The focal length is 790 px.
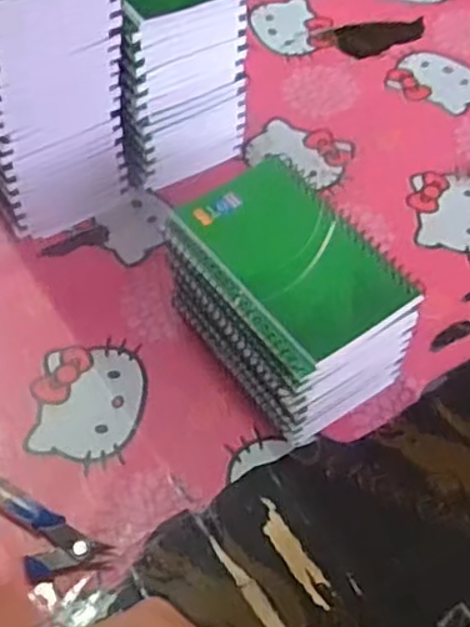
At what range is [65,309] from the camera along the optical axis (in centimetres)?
54.1

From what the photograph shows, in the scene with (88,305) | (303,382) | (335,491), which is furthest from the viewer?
(88,305)

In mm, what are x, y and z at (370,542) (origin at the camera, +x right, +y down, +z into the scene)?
(80, 135, 459)

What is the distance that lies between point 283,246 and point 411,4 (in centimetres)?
44.7

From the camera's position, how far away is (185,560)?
0.447 metres

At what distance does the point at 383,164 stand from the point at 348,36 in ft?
0.547

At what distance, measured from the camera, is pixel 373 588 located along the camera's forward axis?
0.443 m

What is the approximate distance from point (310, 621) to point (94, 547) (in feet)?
0.422

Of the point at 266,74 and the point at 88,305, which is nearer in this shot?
the point at 88,305

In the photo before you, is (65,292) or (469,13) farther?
(469,13)

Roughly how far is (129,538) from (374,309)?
0.192 m

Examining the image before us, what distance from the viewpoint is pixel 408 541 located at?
18.21 inches

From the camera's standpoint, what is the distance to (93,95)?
0.522 meters

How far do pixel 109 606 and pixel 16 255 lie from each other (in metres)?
0.261

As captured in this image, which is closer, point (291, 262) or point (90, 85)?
point (291, 262)

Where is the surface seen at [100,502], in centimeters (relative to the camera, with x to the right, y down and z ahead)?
(-8.0, 11.2, 46.2)

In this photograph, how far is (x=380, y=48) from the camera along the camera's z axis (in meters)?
0.733

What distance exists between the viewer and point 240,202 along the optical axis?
477 millimetres

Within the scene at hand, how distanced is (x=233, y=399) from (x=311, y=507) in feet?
0.285

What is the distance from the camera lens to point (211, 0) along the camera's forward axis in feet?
1.694

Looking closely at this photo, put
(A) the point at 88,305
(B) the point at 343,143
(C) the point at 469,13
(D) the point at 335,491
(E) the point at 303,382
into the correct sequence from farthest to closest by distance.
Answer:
(C) the point at 469,13, (B) the point at 343,143, (A) the point at 88,305, (D) the point at 335,491, (E) the point at 303,382

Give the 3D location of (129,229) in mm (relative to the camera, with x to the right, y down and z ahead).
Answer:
(-78, -62, 588)

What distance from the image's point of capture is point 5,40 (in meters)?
0.441
